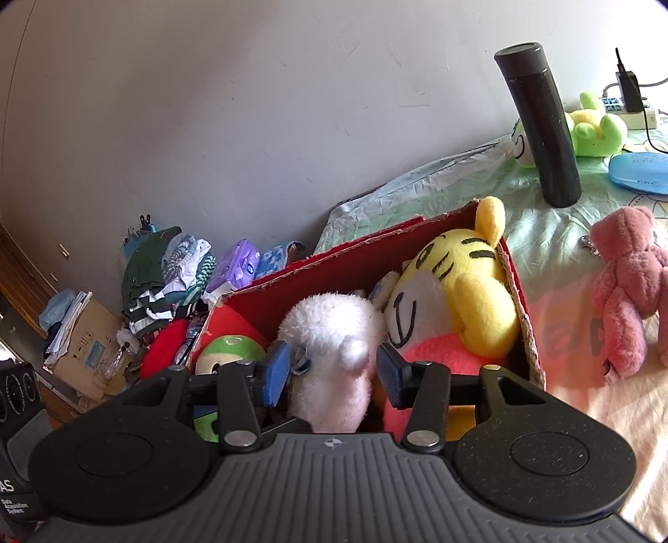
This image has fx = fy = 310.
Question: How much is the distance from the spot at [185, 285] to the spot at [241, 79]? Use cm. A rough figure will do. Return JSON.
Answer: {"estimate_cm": 48}

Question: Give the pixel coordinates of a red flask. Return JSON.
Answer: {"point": null}

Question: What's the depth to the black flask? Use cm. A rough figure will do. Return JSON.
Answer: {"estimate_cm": 26}

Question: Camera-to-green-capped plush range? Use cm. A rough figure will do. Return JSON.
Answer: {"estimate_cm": 26}

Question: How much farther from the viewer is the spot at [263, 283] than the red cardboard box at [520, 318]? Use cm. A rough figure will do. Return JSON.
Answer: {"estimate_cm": 18}

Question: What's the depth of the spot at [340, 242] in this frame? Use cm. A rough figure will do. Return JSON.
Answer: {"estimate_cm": 55}

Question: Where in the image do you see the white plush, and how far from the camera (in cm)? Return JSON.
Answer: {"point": [330, 330], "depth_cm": 19}

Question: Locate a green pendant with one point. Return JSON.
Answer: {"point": null}

